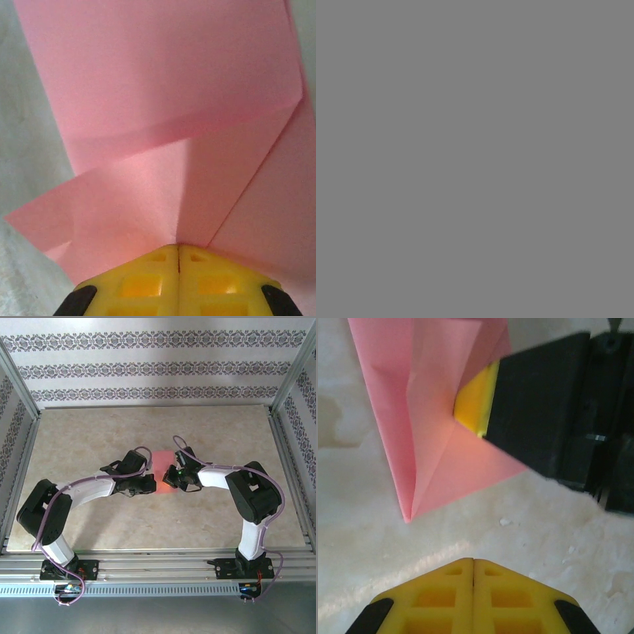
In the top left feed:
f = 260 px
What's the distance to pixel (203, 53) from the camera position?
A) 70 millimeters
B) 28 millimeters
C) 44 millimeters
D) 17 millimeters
A) 70 millimeters
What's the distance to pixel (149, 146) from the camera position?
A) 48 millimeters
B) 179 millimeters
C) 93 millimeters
C) 93 millimeters
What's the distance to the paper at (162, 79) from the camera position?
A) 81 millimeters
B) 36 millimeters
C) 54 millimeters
A) 81 millimeters
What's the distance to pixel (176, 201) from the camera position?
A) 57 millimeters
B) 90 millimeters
B) 90 millimeters
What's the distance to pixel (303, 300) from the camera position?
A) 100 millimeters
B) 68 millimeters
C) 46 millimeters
B) 68 millimeters
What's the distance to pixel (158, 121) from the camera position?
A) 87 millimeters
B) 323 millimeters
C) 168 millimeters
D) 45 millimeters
A) 87 millimeters
